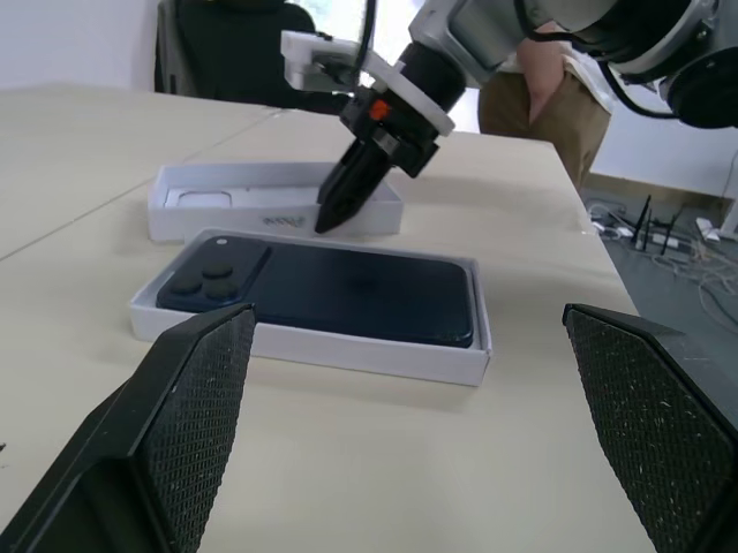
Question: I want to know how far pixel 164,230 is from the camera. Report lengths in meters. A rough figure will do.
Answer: 0.30

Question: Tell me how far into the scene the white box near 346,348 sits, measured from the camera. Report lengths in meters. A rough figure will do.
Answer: 0.21

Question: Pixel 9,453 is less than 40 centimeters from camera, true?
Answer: yes

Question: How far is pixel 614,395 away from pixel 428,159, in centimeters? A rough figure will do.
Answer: 23

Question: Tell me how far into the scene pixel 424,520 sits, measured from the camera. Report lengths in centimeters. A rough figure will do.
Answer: 15

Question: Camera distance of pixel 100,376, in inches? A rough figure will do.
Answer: 8

